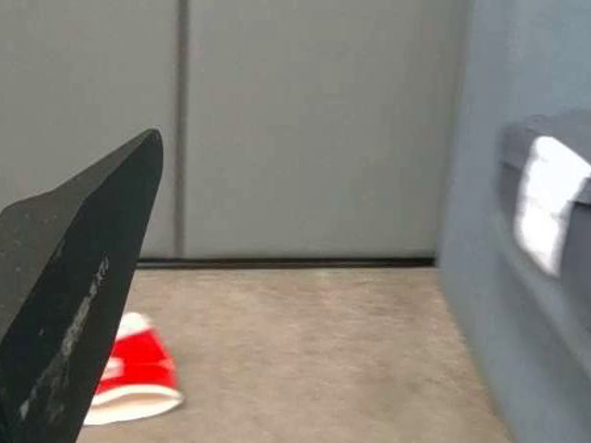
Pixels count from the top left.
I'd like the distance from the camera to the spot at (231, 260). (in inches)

Close to 41.8 in.

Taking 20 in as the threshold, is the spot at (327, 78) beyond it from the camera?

Yes

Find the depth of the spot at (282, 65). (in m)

Around 0.931 m.

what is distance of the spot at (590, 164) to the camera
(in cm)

It's roughly 57.2 cm from the lens.

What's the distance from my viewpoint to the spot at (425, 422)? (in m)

I'd say 0.841 m.

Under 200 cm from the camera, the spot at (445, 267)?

Yes

